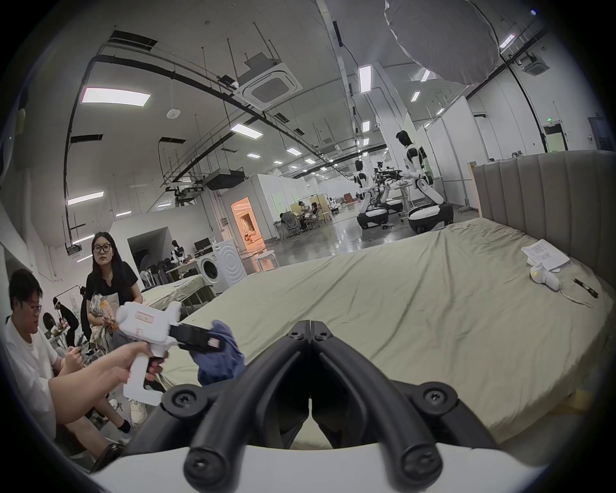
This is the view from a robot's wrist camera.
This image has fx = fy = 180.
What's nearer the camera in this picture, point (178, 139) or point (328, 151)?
Point (178, 139)
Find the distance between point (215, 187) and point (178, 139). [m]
Approximately 2.66 meters
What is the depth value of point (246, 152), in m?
Approximately 8.01 meters
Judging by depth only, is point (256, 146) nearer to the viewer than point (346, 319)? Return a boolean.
False
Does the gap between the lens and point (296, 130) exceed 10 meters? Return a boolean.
False
